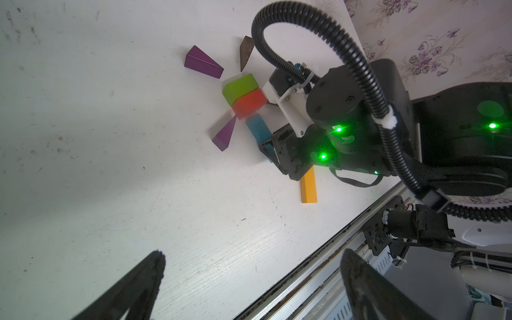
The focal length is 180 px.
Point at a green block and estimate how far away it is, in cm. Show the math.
Pixel: (244, 84)
Opposite edges: (225, 97), (254, 78)
Size in the image = sqrt((254 - 225)^2 + (97 - 78)^2) = 35 px
Real size ≈ 6.6 cm
Depth = focal length * real size / size in the image = 180 * 6.6 / 35 = 33.9 cm
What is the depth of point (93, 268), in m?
0.213
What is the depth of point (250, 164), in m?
0.334
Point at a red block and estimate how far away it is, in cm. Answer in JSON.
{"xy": [248, 103], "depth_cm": 32.5}
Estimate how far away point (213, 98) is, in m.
0.328
